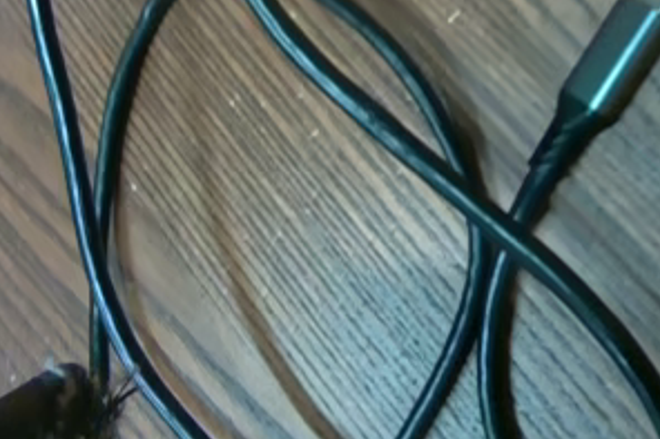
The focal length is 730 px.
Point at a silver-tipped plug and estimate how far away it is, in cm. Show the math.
Location: (632, 36)
Opposite edges: (603, 25), (656, 58)
Size in the image = √((656 - 603)² + (58 - 25)²) = 62 px
True size ≈ 1.1 cm
Distance = focal length × true size / size in the image = 730 × 1.1 / 62 = 13.0 cm
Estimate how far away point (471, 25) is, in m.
0.15
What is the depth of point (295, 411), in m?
0.17
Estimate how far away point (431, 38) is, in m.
0.15
